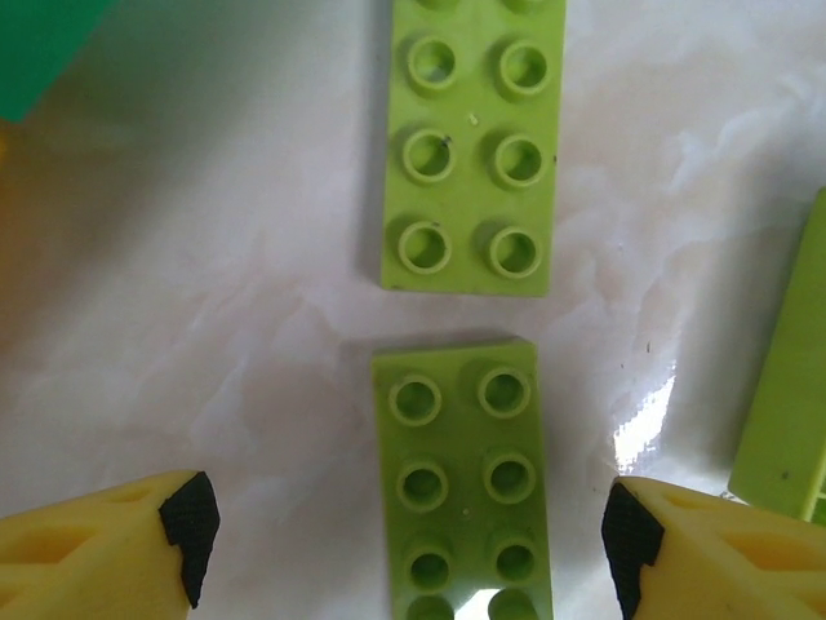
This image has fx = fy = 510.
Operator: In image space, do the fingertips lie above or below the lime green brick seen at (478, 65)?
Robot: below
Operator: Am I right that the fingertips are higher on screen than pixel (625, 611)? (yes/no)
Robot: yes
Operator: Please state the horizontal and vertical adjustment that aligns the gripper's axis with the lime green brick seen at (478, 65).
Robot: 0.5 in to the right and 2.8 in up
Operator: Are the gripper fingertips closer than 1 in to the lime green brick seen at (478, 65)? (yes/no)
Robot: no
